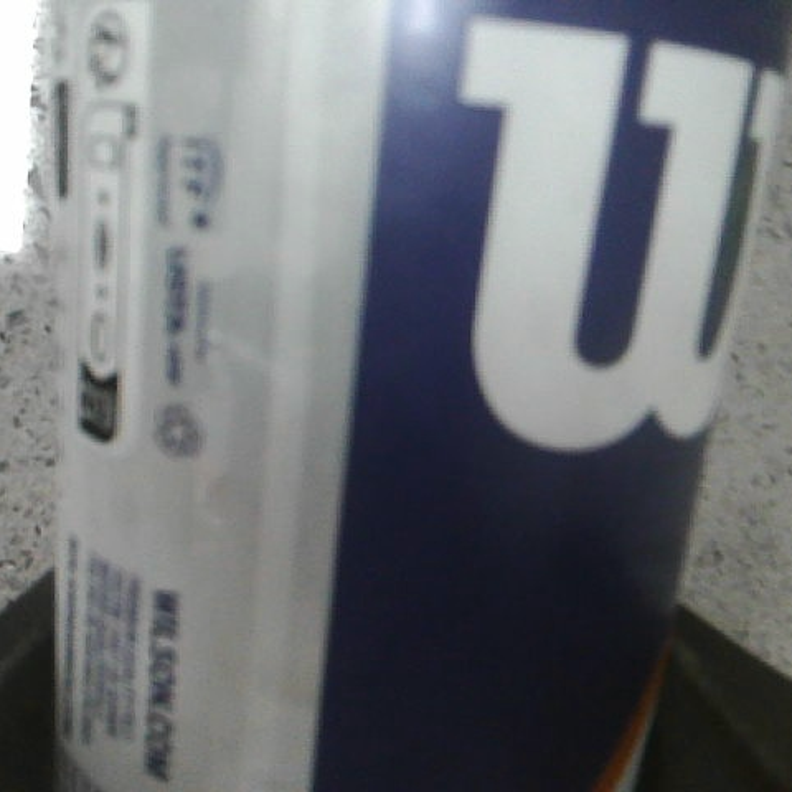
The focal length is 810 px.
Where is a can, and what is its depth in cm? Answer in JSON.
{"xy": [375, 414], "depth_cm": 6.8}
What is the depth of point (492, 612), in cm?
7.5
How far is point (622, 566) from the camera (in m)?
0.077
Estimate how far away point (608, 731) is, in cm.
6.9
